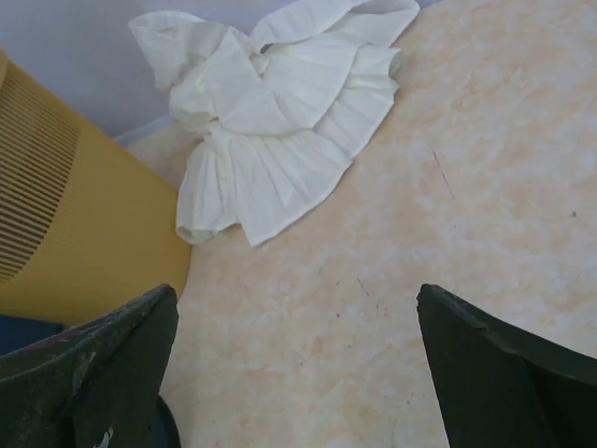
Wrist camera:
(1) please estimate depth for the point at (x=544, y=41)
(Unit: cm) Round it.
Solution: 45
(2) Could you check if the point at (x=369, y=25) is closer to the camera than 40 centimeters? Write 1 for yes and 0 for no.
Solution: 0
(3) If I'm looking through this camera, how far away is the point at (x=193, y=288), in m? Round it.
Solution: 0.56
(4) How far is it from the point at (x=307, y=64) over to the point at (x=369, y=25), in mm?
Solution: 99
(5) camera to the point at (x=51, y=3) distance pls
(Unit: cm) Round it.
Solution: 59
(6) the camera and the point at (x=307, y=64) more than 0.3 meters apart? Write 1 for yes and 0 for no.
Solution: 1
